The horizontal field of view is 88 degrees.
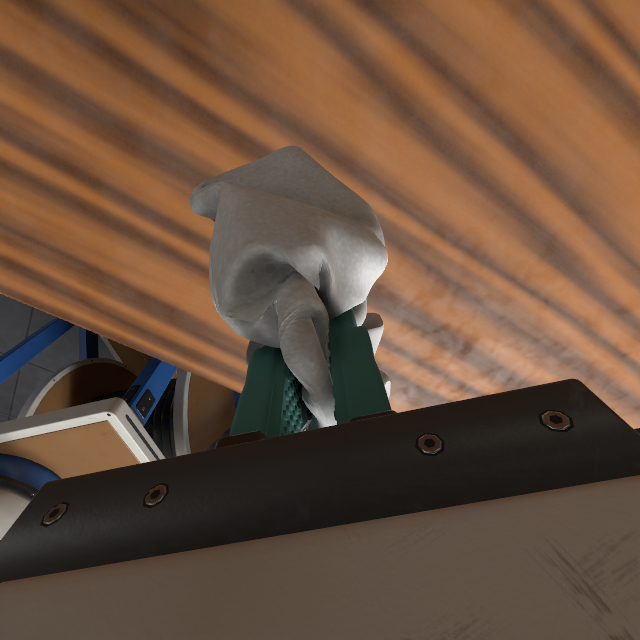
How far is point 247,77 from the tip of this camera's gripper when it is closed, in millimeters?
286

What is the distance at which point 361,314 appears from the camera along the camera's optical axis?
0.573 feet

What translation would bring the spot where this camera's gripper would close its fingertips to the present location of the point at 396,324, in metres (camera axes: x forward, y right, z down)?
(0.293, 0.105, 0.005)

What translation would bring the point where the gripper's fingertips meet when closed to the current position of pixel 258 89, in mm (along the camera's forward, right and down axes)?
(164, -56, -221)

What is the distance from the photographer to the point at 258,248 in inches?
4.18

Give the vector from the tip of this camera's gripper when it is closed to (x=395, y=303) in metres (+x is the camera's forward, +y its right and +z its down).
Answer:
(0.277, 0.101, -0.022)

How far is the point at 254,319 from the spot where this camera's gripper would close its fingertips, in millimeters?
50

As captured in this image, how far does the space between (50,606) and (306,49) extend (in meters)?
0.39

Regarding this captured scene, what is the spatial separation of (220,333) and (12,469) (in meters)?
0.36

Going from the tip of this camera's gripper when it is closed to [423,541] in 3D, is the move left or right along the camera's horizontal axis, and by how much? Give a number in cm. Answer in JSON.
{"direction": "right", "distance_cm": 1.6}

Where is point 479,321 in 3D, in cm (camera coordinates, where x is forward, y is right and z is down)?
(44.6, 21.4, 0.2)

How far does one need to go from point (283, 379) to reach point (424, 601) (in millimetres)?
71

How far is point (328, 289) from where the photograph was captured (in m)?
0.12

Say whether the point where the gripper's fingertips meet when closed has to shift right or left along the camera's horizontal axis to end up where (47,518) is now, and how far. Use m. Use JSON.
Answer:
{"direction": "left", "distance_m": 0.048}

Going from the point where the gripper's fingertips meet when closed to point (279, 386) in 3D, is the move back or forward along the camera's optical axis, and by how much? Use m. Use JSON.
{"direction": "back", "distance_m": 0.051}

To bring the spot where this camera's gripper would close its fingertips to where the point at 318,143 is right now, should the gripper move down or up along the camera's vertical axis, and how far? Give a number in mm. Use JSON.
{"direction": "up", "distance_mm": 182}

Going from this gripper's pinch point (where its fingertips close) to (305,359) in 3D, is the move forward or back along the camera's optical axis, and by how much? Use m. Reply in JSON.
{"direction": "back", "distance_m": 0.052}

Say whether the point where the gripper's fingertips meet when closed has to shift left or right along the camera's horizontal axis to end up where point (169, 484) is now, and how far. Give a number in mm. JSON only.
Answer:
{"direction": "left", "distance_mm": 26}

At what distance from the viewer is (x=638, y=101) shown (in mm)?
329

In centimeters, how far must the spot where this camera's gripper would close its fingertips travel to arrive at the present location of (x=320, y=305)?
4.6
